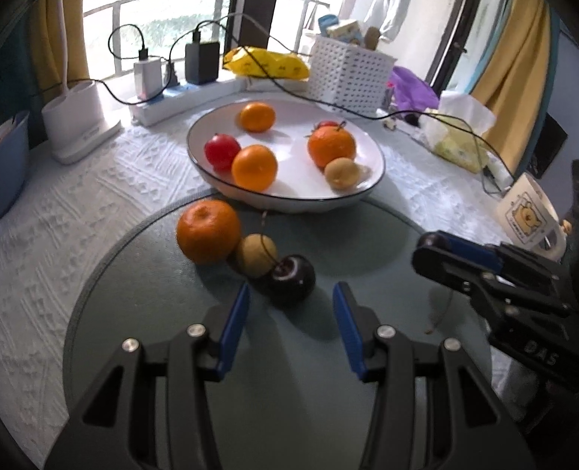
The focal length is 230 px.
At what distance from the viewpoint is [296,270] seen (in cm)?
11.8

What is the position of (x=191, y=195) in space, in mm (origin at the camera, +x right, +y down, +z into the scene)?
(-78, -31, 169)

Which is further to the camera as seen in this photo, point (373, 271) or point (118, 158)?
point (118, 158)

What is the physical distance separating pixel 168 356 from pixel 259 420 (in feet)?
0.21

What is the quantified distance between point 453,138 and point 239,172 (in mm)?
335

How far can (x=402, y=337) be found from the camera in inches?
2.76

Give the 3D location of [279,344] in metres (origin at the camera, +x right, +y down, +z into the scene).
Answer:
(-0.005, 0.060, 0.115)

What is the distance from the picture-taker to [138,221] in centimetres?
14.7

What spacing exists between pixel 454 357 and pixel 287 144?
0.22 meters

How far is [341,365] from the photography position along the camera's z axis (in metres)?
0.11

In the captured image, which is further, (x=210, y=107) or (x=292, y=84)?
(x=292, y=84)

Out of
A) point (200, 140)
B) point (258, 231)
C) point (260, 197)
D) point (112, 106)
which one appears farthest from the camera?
point (112, 106)

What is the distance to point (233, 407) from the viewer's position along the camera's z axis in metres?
0.09

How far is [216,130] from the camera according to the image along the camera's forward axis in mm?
201

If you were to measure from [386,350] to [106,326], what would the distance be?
146 mm

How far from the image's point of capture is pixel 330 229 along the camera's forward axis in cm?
16.9

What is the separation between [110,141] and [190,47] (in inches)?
6.63

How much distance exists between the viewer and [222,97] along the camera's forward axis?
11.51 inches

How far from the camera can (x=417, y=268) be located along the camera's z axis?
120 millimetres

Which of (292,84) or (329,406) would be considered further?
(292,84)

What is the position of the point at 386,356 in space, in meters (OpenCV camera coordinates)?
(0.033, 0.042, 0.066)

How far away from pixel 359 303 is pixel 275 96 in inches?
12.71

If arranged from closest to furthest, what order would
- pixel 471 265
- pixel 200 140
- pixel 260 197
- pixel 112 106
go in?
pixel 471 265
pixel 260 197
pixel 200 140
pixel 112 106
